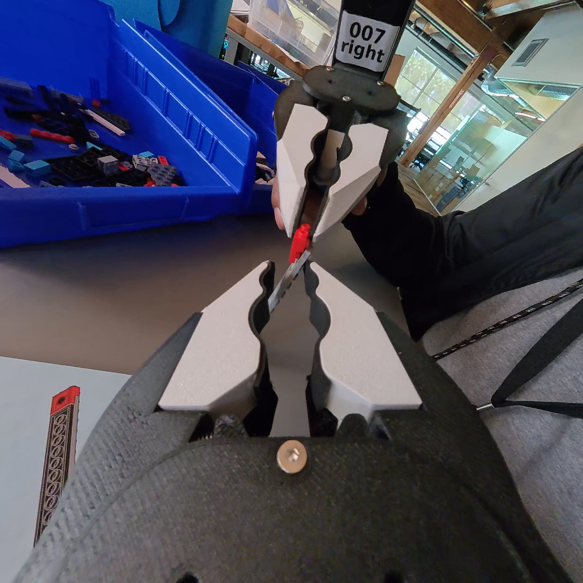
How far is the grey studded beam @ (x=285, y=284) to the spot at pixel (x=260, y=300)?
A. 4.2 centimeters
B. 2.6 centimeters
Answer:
A.
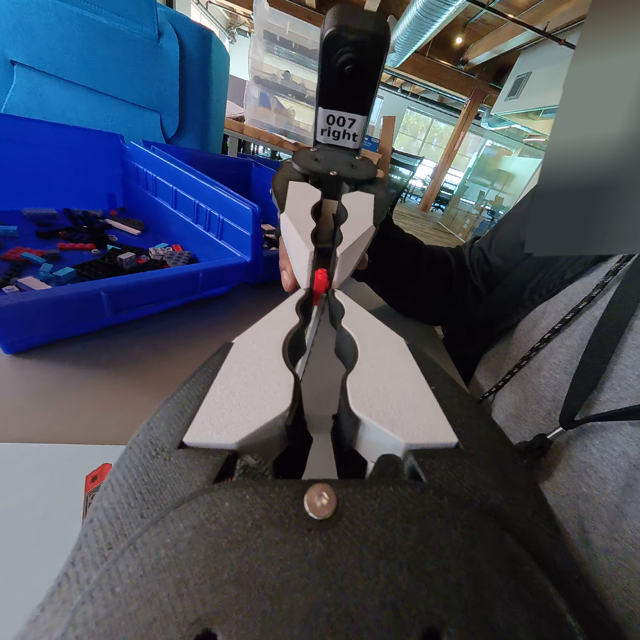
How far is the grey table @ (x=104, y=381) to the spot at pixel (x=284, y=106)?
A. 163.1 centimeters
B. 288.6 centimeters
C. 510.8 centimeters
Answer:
A.
